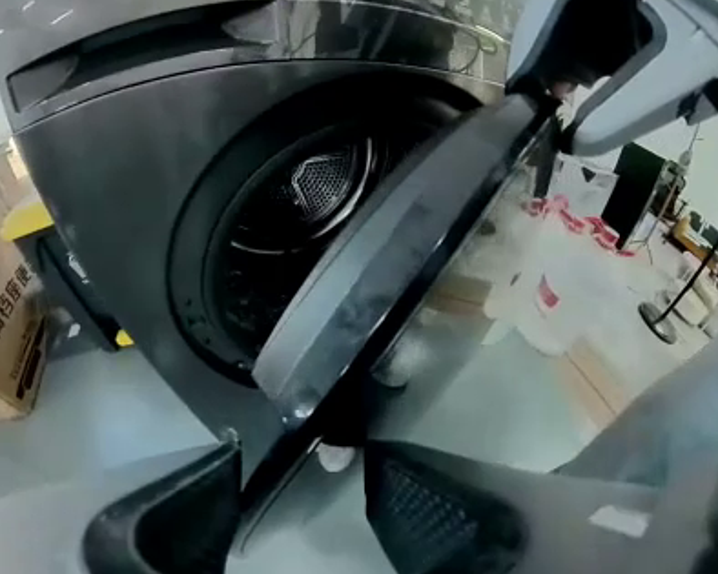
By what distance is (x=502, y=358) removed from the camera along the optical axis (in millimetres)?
923

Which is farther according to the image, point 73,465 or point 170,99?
point 73,465

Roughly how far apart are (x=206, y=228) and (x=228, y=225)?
20mm

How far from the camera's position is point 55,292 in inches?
18.50

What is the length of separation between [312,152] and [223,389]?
352 millimetres

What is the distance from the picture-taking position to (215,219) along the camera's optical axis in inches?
8.63

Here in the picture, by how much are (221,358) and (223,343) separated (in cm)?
3.1

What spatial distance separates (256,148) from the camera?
197 millimetres

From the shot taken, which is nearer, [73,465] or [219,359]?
[219,359]

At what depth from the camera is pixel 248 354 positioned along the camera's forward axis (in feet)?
1.180

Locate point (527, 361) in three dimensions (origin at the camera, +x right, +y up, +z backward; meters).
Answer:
(0.625, -0.260, -0.944)

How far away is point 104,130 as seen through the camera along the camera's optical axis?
0.436 ft

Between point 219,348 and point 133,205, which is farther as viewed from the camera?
point 219,348

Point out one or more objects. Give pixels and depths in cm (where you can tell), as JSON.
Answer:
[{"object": "drum", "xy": [297, 205]}, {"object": "dark front-loading washing machine", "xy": [179, 66], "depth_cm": 13.4}]

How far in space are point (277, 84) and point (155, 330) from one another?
0.911 ft

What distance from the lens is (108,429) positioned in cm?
52.5

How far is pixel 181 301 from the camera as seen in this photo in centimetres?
25.2

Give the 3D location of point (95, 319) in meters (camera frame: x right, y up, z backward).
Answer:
(-0.774, -0.086, -0.586)
